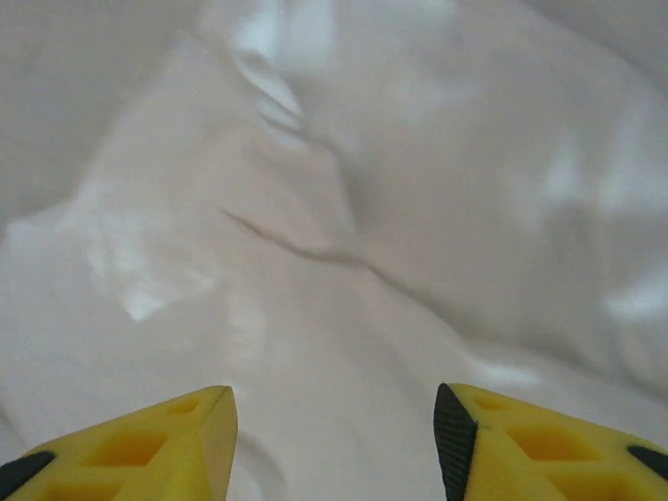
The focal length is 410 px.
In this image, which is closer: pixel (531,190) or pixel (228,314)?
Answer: pixel (531,190)
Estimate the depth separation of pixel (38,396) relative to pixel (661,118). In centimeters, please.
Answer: approximately 26.2cm
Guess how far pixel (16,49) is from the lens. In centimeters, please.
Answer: approximately 25.5cm
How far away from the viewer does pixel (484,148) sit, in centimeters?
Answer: approximately 15.2cm
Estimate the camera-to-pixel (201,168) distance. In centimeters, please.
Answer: approximately 21.6cm
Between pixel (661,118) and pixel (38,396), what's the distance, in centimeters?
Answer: approximately 49.7cm
